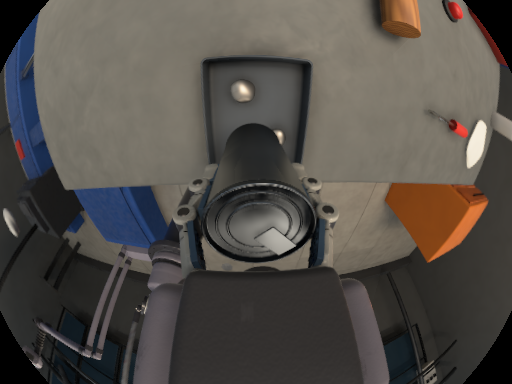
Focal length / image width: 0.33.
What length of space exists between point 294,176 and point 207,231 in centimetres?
5.6

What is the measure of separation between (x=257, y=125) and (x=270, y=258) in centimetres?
12.4

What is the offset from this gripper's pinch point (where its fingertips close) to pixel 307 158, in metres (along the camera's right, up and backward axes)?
(0.089, 0.050, -0.139)

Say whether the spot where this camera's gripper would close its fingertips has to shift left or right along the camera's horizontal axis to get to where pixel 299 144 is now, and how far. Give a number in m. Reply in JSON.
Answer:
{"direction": "right", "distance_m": 0.067}

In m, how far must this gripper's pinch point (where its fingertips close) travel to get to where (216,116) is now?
0.15

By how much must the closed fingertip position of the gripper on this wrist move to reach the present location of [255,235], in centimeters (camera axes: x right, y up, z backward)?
(0.1, -3.2, 4.6)

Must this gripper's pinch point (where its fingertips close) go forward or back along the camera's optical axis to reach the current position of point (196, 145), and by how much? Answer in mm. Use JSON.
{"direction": "forward", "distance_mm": 120}

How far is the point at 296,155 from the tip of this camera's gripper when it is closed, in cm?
15.3

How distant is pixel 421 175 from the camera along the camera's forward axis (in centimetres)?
29.8

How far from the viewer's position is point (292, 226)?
0.09m

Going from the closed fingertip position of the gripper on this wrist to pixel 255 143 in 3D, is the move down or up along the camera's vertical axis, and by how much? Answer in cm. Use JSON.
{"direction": "up", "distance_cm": 2.6}

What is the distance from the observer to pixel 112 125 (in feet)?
0.72

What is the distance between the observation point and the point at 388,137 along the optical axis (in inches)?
9.77

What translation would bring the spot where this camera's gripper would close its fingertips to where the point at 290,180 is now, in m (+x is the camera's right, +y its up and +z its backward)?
(0.017, -0.002, 0.060)

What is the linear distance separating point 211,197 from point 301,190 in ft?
0.14

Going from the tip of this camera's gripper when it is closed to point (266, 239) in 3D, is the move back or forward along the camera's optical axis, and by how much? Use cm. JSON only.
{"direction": "back", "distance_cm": 4.7}

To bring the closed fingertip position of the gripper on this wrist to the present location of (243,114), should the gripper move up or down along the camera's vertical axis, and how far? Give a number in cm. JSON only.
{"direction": "up", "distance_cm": 10.7}

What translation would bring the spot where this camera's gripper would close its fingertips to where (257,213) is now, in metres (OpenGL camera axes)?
(0.002, -0.018, 0.056)

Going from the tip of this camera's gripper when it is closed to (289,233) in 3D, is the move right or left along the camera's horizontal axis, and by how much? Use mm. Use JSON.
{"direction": "right", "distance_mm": 20}

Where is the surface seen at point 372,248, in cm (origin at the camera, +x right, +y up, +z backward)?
(175.2, -85.0, -204.1)
